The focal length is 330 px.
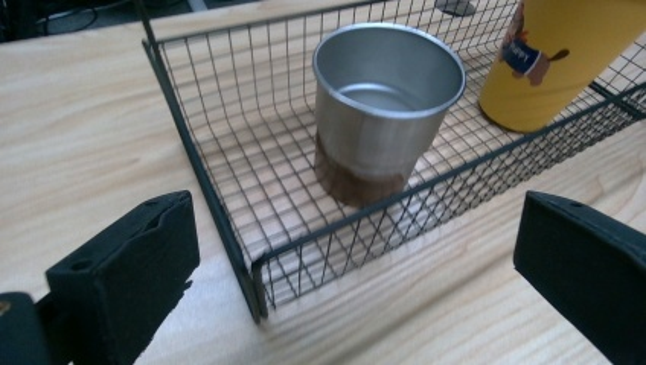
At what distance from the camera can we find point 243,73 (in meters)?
0.288

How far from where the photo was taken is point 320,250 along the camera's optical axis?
0.196 meters

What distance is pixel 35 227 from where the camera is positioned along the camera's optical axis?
0.191 m

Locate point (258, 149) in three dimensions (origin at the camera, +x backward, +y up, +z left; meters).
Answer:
(-0.238, 0.024, 0.047)

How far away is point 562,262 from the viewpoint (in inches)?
2.87

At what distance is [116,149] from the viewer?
0.749 feet

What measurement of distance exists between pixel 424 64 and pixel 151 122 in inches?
7.73

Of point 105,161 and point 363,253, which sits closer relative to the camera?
point 363,253

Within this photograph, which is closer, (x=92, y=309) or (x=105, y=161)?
(x=92, y=309)

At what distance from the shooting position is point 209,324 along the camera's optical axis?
16.9cm

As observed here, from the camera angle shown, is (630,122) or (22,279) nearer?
(22,279)

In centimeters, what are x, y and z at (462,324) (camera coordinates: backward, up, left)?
(-18.0, -7.8, -7.6)

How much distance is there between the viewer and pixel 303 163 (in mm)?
234

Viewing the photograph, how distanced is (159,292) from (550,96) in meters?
0.269

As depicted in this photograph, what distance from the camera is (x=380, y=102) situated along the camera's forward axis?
22.1 cm

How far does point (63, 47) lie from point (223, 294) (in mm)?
274

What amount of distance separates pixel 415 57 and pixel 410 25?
0.191 m
